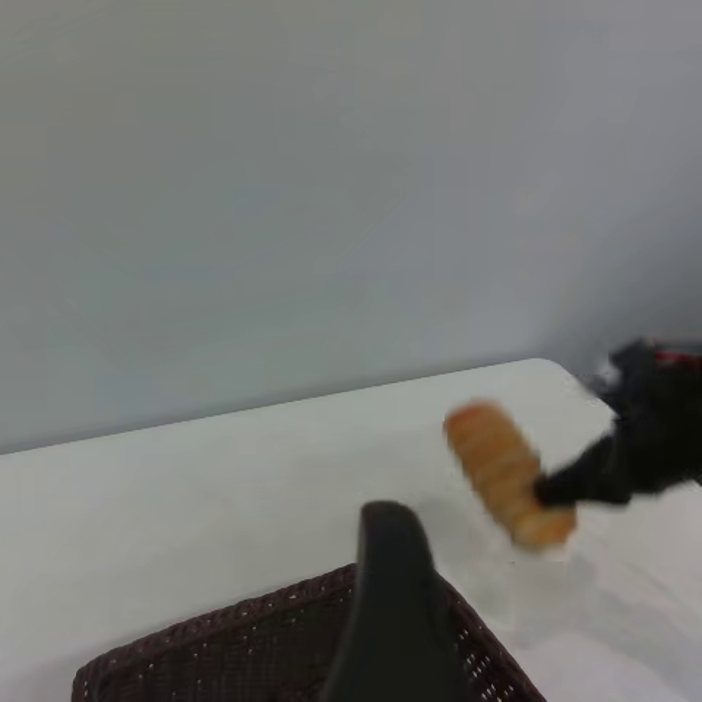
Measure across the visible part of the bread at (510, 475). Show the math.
Real size ≈ 5.1 cm
Opposite edges: (480, 496), (537, 457)
Apparent size = √((537 − 480)² + (496 − 457)²) = 69 px
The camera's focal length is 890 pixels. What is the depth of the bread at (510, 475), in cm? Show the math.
Depth = focal length × real size / apparent size = 890 × 5.1 / 69 = 65.8 cm
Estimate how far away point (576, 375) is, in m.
1.235
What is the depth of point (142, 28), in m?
0.643
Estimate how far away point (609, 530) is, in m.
0.919
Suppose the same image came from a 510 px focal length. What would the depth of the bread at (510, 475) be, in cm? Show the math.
Depth = focal length × real size / apparent size = 510 × 5.1 / 69 = 37.7 cm
